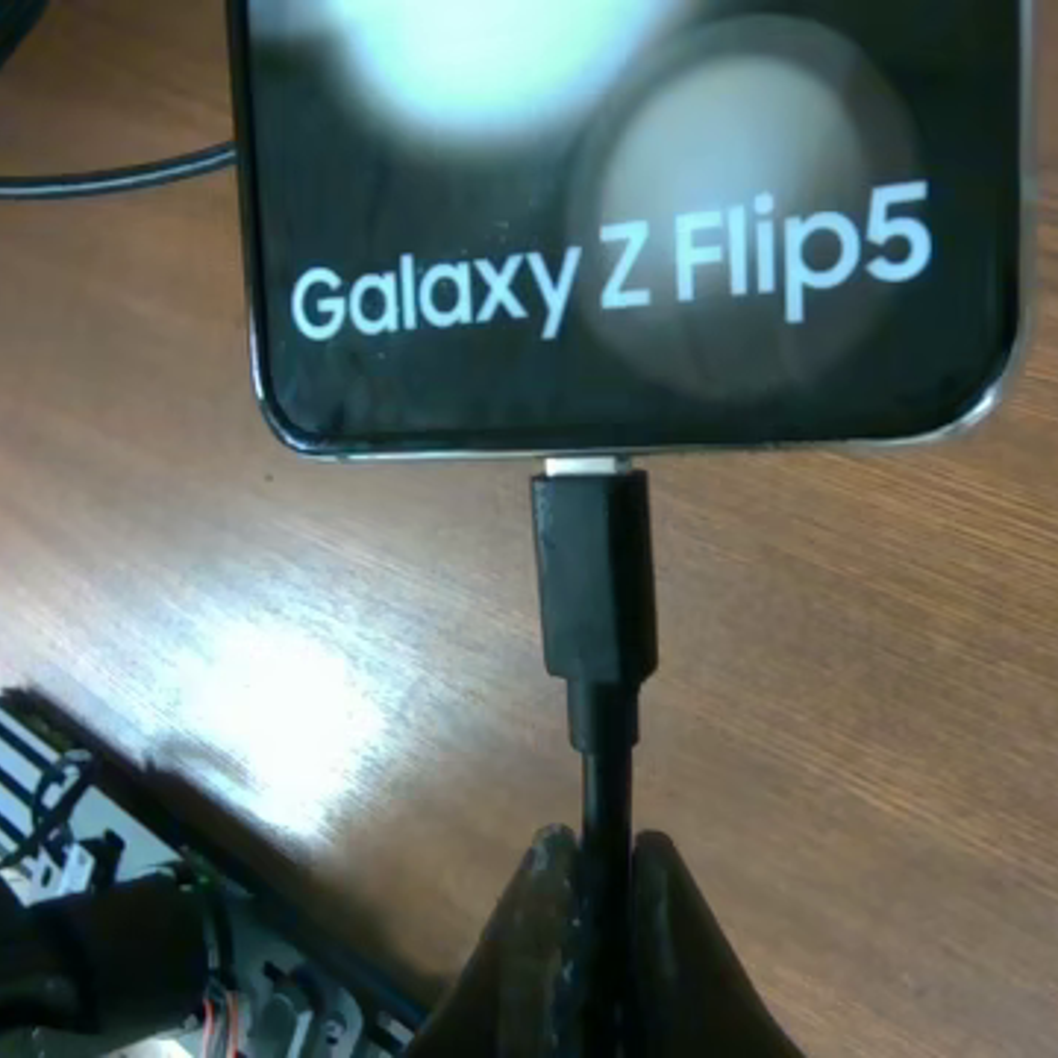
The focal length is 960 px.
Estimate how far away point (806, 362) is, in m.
0.07
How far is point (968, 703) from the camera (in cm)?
30.0
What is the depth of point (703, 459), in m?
0.35
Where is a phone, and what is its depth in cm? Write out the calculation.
Location: (636, 221)
Edge pixels: (245, 229), (1027, 229)
Size in pixels = 1027 − 245 = 782 px
Physical size ≈ 6.4 cm
Distance from the camera = focal length × physical size / size in pixels = 960 × 6.4 / 782 = 7.9 cm
